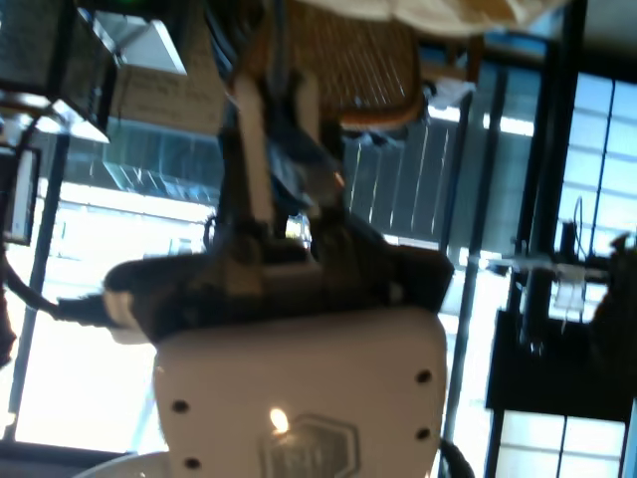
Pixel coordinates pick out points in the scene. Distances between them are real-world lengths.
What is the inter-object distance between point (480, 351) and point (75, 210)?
2146 millimetres

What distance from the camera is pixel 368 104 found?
1.541m

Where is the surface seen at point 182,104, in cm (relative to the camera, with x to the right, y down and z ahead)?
(-53.7, -55.9, 245.0)

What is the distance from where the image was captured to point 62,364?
2794mm

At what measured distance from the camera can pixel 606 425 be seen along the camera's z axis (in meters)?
2.822

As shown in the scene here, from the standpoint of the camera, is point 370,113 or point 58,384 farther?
point 58,384

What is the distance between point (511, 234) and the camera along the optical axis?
121.36 inches

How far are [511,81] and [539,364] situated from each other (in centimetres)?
136.9

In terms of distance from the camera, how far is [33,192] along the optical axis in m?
2.043

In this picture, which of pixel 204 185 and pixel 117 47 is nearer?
pixel 117 47

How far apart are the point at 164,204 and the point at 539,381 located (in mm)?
1952

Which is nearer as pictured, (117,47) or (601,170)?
(117,47)

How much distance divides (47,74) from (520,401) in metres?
2.234

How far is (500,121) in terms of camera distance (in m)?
3.029

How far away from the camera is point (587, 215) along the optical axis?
9.679 feet

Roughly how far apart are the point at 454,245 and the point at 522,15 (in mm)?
2678

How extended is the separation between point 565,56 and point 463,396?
1672 mm

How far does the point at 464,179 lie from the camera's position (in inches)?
121.62

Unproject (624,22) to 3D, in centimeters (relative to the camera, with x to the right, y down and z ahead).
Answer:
(128.3, -91.7, 253.9)

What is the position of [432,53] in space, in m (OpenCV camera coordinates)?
(0.465, -0.758, 2.437)

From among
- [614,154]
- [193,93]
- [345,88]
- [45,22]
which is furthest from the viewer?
[614,154]

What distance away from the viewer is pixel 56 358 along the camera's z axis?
9.151 ft

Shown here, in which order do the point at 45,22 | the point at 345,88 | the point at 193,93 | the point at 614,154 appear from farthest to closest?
the point at 614,154 > the point at 193,93 > the point at 45,22 > the point at 345,88
